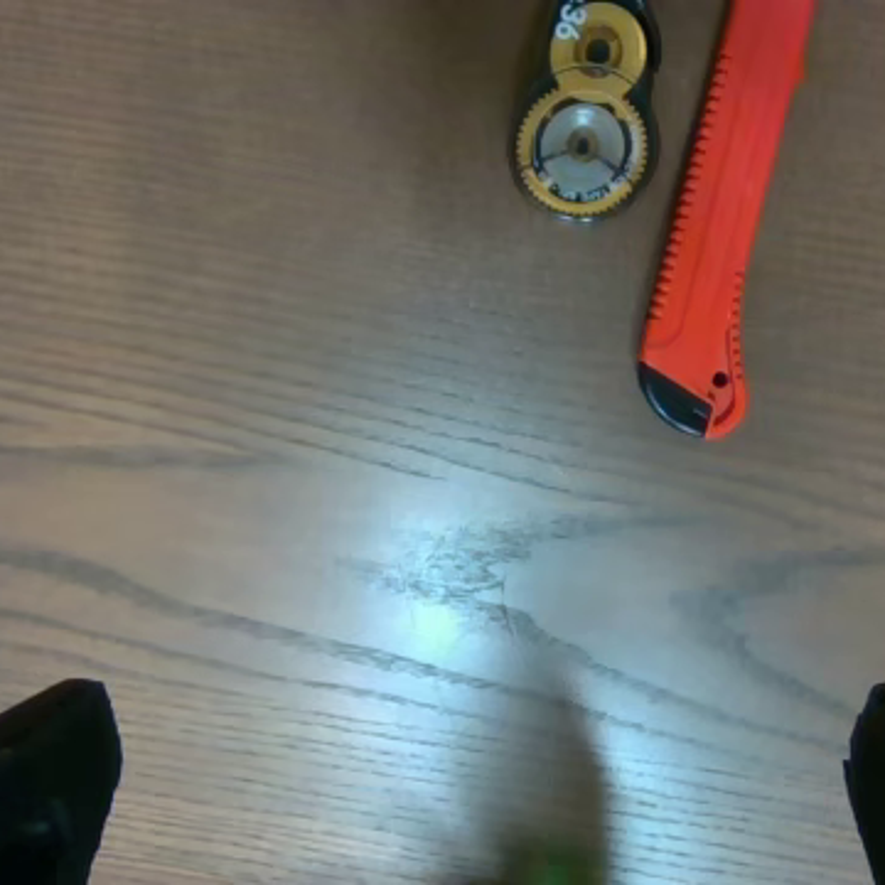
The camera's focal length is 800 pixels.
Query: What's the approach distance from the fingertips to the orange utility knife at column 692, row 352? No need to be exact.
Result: 17 cm ahead.
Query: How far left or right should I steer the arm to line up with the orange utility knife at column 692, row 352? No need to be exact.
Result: Probably 7 cm to the right.
